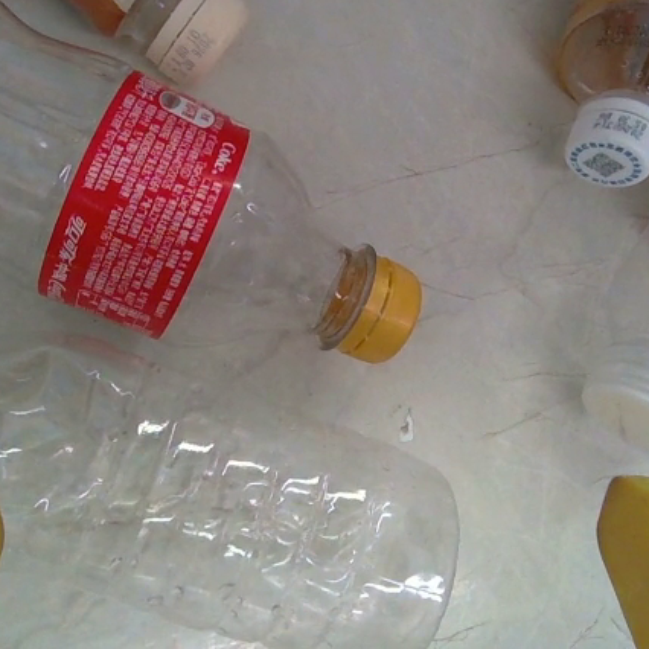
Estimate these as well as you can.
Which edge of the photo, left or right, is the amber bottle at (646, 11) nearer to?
right
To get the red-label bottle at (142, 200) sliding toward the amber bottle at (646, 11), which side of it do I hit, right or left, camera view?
left
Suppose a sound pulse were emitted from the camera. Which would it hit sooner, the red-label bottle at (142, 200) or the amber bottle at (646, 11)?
the red-label bottle
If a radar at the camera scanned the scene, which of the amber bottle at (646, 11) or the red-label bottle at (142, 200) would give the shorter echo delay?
the red-label bottle
